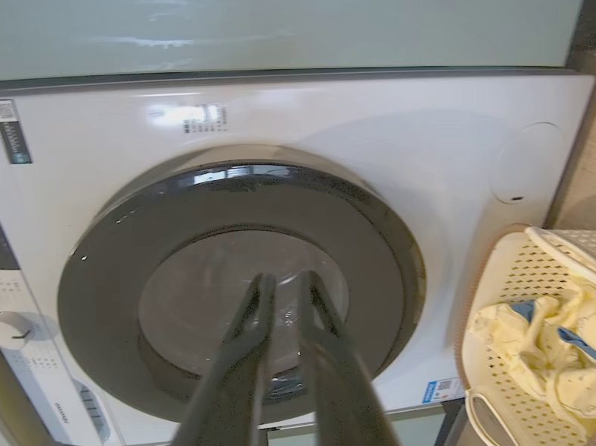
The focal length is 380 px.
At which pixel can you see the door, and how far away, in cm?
(241, 251), 47.7 cm

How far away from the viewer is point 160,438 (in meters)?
0.63

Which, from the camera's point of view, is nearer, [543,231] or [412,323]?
[543,231]

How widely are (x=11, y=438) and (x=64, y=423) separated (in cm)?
7.3

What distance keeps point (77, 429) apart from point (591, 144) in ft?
2.90

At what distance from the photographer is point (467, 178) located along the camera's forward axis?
0.48 metres

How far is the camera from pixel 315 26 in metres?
0.37

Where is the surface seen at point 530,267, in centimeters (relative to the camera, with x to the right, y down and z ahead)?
(31.4, 6.0, 50.5)

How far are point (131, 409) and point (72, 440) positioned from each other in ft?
0.46

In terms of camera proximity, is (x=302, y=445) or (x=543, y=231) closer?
(x=543, y=231)

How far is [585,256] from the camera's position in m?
0.37

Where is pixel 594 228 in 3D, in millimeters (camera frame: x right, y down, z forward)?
(390, 7, 490)

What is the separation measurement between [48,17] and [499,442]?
2.301 ft

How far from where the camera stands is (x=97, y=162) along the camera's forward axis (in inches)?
15.26

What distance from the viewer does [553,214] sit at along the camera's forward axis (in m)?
0.55

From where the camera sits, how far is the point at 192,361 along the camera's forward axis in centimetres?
56.3

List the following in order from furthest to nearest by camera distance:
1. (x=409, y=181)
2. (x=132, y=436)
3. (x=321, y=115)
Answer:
(x=132, y=436), (x=409, y=181), (x=321, y=115)

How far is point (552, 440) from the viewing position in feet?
1.52
